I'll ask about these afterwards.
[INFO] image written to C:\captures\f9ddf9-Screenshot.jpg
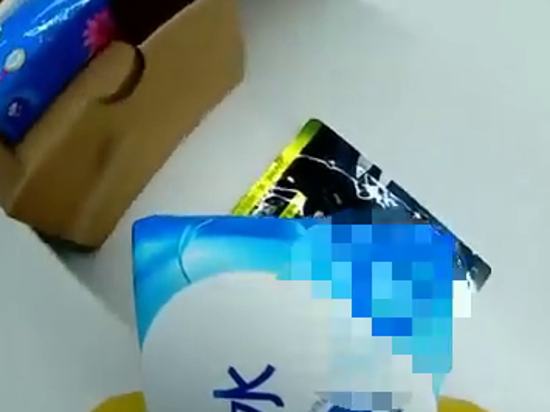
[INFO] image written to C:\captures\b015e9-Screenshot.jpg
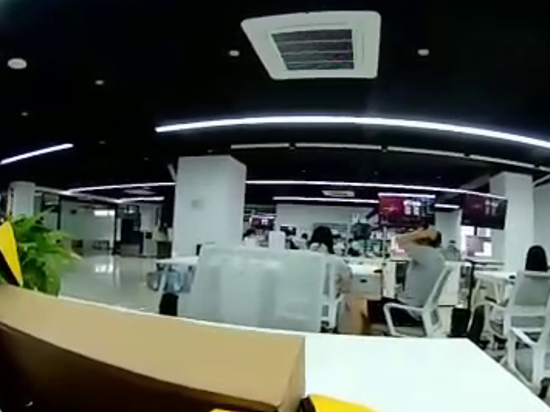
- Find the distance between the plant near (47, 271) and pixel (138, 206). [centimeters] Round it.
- about 459 cm
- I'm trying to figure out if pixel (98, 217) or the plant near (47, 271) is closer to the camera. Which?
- the plant near (47, 271)
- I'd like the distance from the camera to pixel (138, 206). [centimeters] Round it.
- about 490 cm
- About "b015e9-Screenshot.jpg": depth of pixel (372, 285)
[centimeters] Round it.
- about 284 cm
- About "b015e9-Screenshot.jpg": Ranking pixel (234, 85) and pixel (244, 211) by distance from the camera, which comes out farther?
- pixel (244, 211)
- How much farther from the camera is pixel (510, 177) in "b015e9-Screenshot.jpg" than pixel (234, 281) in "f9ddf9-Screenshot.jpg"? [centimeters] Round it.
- 425 cm
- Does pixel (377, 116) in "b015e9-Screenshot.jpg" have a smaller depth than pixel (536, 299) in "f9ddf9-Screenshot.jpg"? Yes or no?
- no
